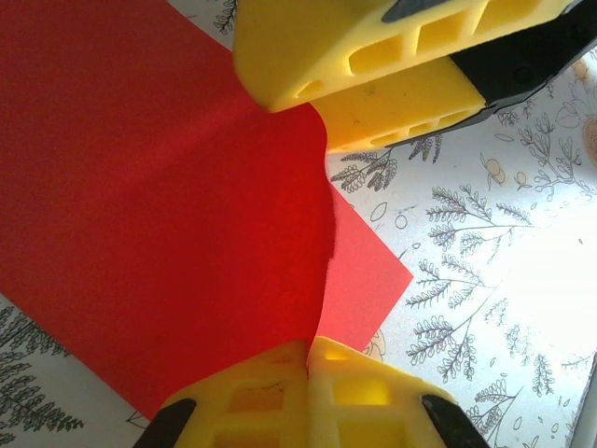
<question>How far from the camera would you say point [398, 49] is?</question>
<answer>6.6 centimetres</answer>
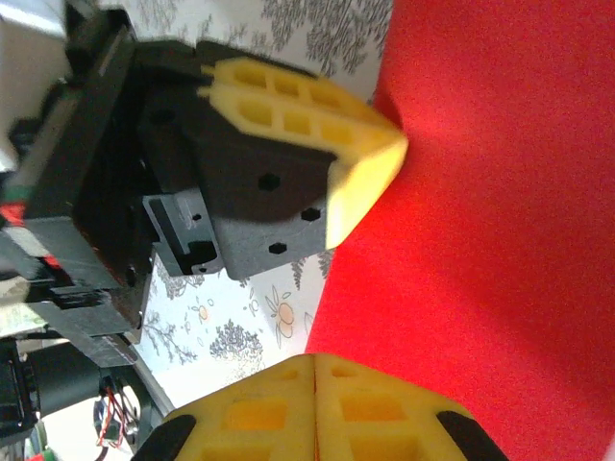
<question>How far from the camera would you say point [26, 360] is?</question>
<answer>33.2 centimetres</answer>
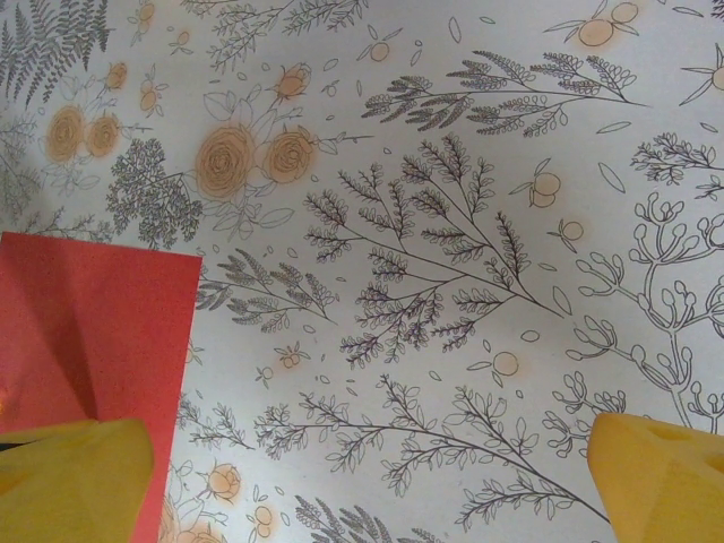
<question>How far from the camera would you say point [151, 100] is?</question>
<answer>26.6 centimetres</answer>
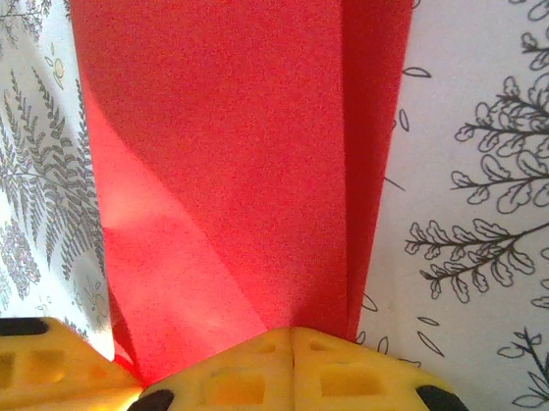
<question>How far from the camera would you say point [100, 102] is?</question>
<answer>12.3 centimetres</answer>
